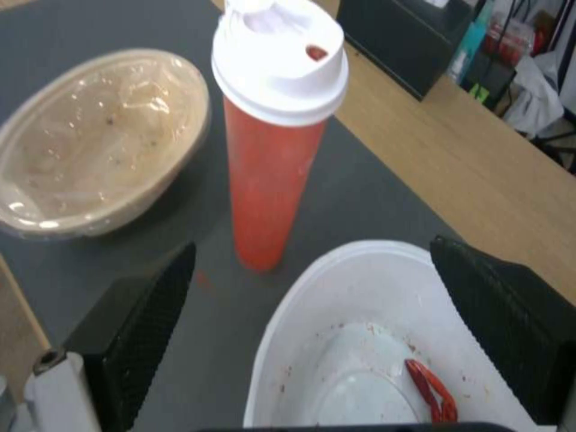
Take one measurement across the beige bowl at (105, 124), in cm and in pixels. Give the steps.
Real size ≈ 17.0 cm
Opposite edges: (105, 55), (105, 233)
Apparent size = 233 - 55 = 178 px
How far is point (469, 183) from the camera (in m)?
0.442
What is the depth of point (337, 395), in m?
0.276
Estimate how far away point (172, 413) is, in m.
0.247
